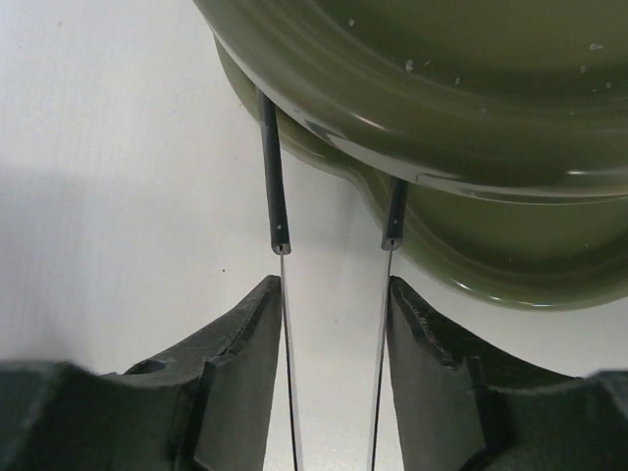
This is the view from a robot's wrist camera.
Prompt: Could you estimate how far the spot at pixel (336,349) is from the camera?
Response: 19.6 cm

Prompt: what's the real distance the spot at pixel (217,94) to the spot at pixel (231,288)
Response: 9.3 cm

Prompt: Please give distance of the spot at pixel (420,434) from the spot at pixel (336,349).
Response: 11.0 cm

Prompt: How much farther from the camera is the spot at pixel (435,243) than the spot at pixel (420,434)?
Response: 9.4 cm

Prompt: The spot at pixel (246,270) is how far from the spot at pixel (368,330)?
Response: 6.4 cm

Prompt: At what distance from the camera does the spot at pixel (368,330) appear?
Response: 19.5 cm

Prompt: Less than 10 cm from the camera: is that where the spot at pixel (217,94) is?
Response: no

